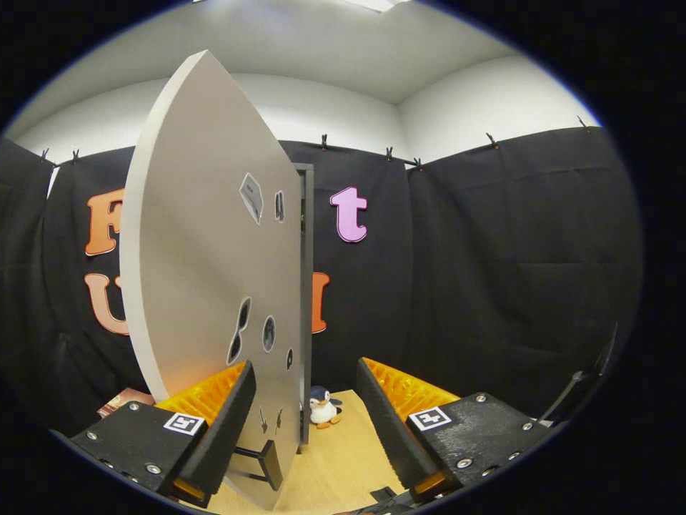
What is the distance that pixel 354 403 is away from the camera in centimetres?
85.7

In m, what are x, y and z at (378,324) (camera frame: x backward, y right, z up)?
(-1.100, 0.181, -0.371)

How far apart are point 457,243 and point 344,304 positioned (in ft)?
2.021

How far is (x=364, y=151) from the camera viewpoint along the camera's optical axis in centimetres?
107.2

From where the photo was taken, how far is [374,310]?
109.2 cm

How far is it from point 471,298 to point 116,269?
1459 mm

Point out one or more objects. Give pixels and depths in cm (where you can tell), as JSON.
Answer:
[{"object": "door", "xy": [214, 286]}, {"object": "little penguin toy", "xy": [324, 408], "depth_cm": 70.0}, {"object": "small tag", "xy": [251, 197]}, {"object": "dark handle", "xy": [270, 461]}, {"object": "light wood floor", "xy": [342, 458]}]

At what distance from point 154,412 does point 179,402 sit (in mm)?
20

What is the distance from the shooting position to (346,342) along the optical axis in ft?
3.433

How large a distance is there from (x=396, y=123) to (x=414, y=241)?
4.080ft

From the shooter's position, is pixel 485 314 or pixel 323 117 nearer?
pixel 485 314

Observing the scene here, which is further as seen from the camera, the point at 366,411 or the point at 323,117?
the point at 323,117

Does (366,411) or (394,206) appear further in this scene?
(394,206)

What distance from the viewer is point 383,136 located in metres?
1.521

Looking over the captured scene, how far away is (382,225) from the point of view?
3.613 ft

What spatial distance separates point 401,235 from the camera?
113.9 centimetres

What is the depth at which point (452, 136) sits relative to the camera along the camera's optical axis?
1.252m

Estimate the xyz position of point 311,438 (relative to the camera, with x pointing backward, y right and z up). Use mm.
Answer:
(-595, -75, -749)
